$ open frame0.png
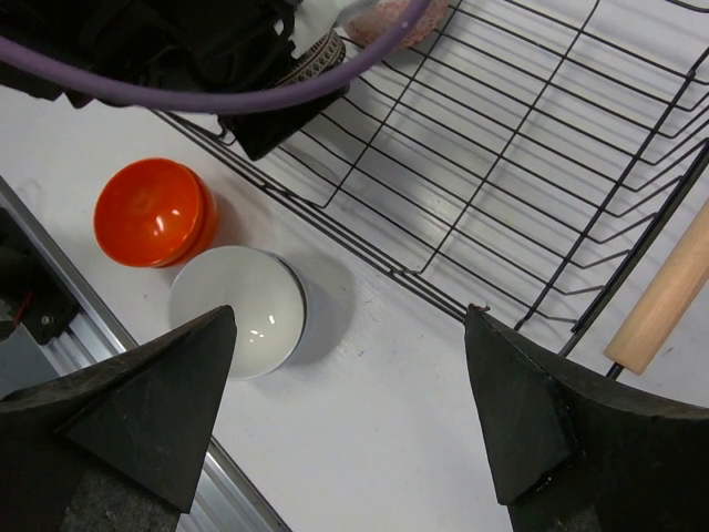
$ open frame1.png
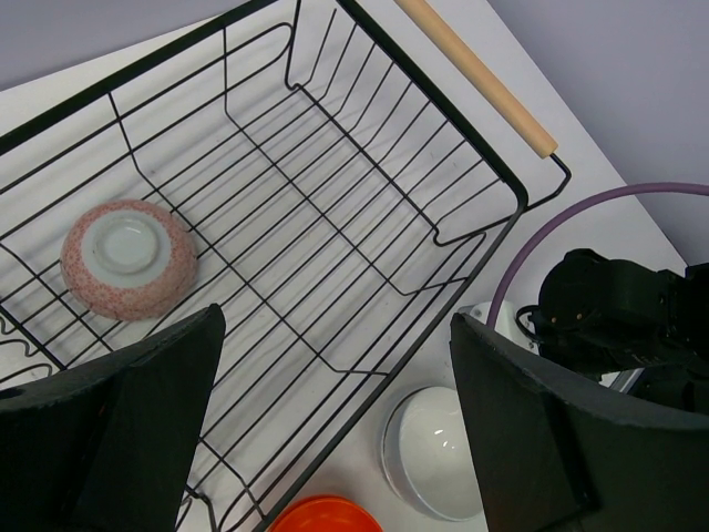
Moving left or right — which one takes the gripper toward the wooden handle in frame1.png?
right
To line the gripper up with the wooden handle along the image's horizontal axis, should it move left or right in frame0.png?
right
